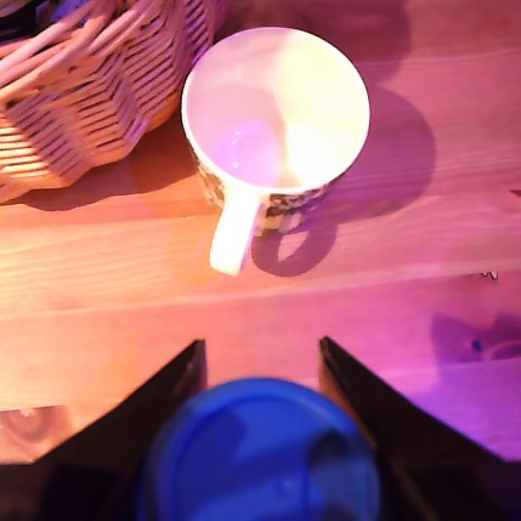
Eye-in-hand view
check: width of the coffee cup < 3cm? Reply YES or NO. NO
